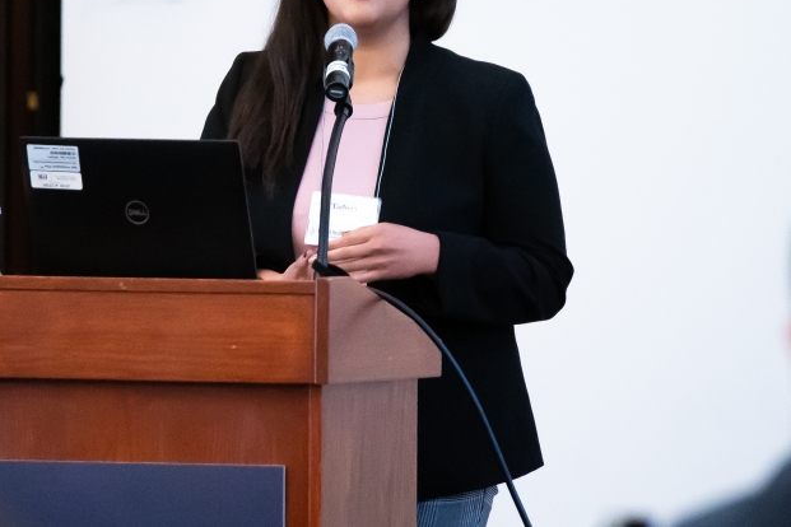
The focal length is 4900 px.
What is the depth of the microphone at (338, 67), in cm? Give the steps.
Edges: (340, 23), (339, 101)
Physical size across the view ≈ 11.2 cm
Size in pixels = √((340 - 339)² + (101 - 23)²) = 78 px
Distance from the camera = focal length · physical size / size in pixels = 4900 · 11.2 / 78 = 703.6 cm
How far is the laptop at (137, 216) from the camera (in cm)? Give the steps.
Edges: (27, 206), (248, 210)
Physical size across the view ≈ 30.7 cm
Size in pixels = √((248 - 27)² + (210 - 206)²) = 221 px
Distance from the camera = focal length · physical size / size in pixels = 4900 · 30.7 / 221 = 680.7 cm
